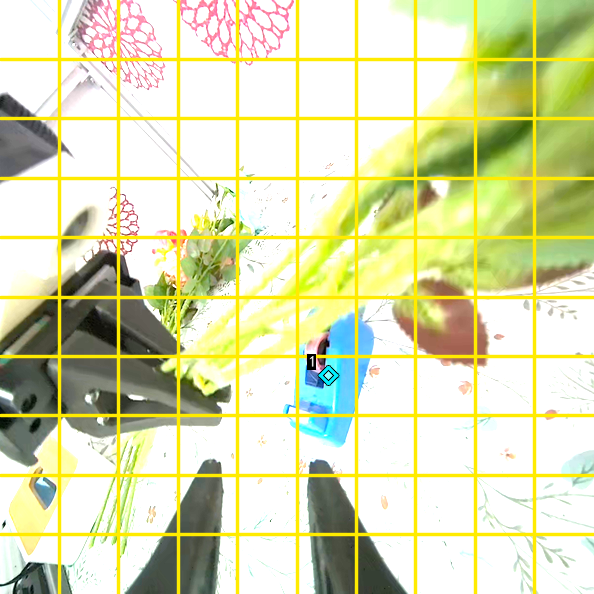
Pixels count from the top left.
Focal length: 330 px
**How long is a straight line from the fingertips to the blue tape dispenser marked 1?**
21.4 centimetres

